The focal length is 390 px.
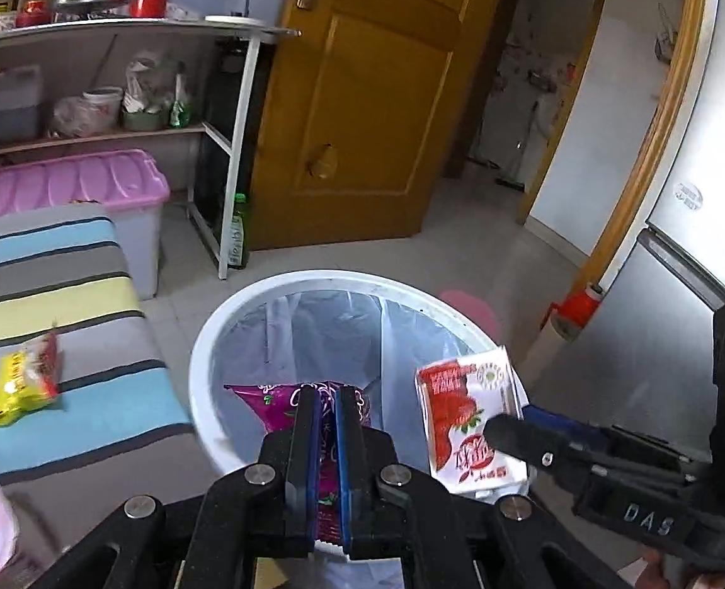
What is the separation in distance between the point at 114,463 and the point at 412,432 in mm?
272

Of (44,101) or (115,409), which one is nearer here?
(115,409)

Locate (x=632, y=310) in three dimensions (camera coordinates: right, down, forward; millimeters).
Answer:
(487, 27, 572)

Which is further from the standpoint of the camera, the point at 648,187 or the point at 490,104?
the point at 490,104

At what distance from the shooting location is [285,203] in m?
1.23

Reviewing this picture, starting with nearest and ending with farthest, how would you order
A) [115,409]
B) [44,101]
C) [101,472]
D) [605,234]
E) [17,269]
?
[101,472], [115,409], [17,269], [44,101], [605,234]

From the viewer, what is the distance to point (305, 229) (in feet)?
4.42

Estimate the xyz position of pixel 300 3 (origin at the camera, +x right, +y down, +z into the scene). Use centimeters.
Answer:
(-14.9, -79.2, 82.5)

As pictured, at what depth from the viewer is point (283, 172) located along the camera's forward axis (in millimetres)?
1157

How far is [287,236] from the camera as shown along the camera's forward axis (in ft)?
4.32

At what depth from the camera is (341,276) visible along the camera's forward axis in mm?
345

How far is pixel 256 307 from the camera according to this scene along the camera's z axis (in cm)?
29.6

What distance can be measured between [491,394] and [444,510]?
0.446 ft

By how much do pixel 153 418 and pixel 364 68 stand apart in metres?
1.19

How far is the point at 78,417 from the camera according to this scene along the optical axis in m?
0.17

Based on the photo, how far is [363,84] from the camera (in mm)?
1108

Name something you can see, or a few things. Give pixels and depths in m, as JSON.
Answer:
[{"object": "striped table", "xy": [82, 310], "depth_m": 0.226}, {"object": "white bin", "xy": [208, 360], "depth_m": 0.224}]

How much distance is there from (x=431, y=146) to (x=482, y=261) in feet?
2.03
